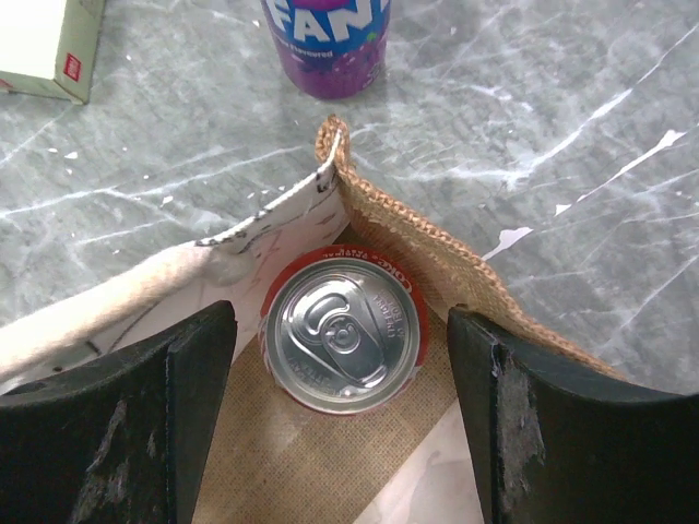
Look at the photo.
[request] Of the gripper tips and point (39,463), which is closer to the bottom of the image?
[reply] point (39,463)
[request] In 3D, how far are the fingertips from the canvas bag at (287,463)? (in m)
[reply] 0.154 m
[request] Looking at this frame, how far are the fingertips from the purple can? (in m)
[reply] 0.128 m
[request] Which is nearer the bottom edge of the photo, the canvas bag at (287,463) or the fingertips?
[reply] the canvas bag at (287,463)
